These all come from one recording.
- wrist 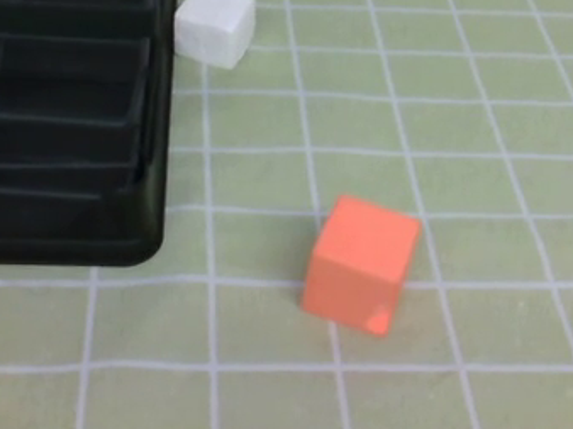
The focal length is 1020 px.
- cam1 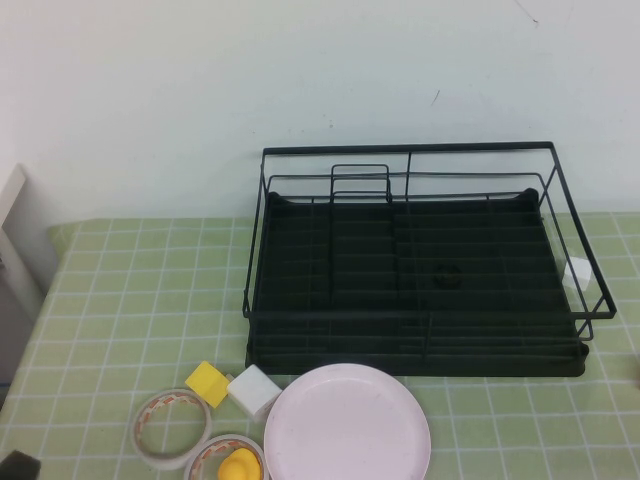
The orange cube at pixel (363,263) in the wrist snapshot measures 4 centimeters across.
